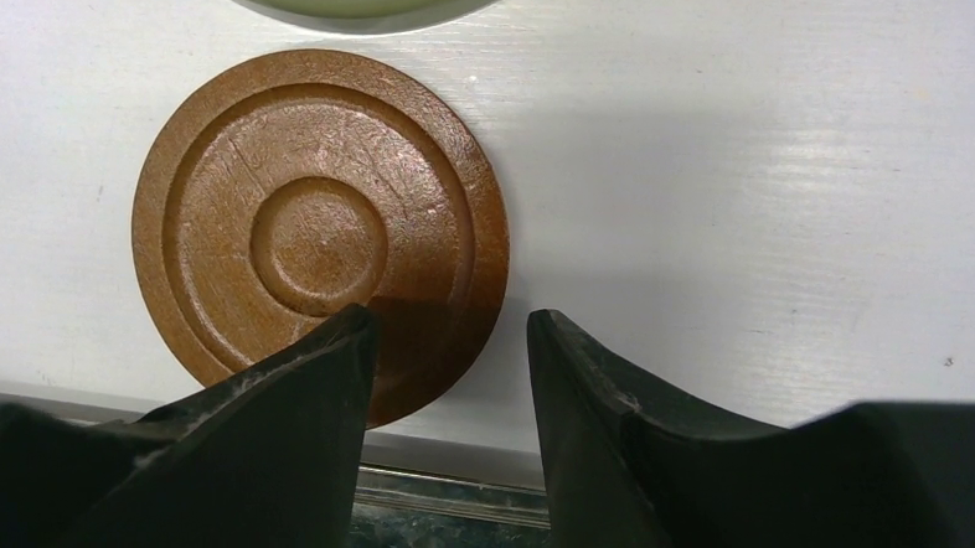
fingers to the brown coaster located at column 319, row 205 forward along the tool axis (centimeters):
2.5
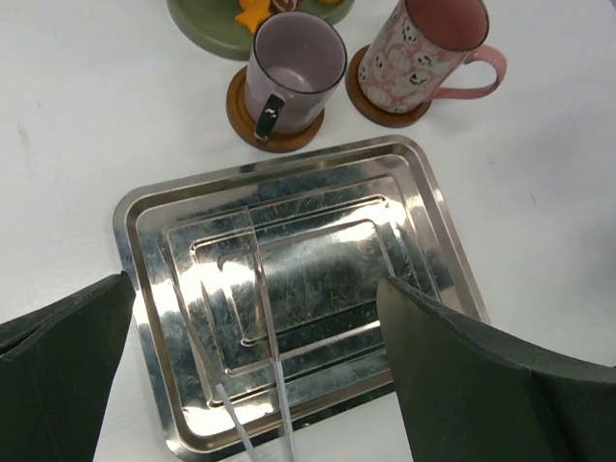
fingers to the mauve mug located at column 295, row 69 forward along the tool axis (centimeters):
31.7
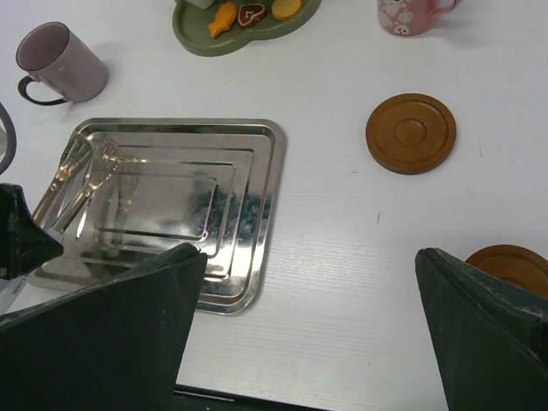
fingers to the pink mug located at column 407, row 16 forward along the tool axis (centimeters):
41.5
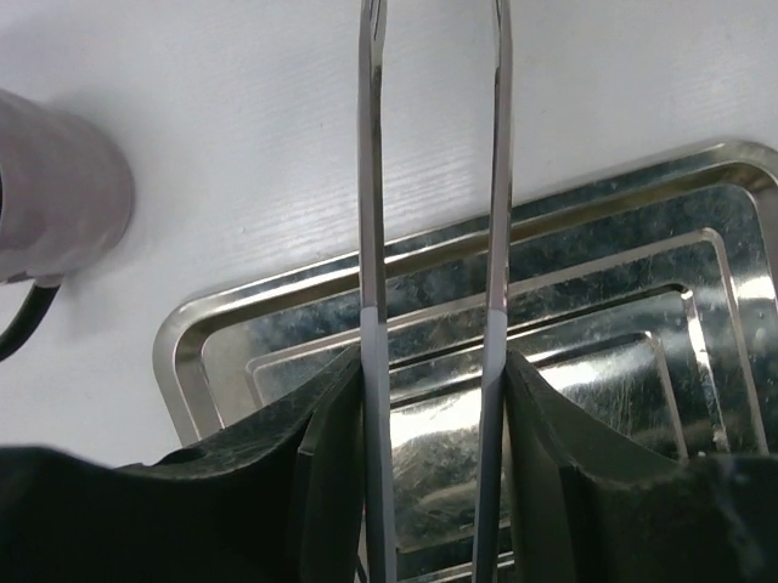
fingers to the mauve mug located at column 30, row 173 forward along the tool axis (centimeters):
8.4
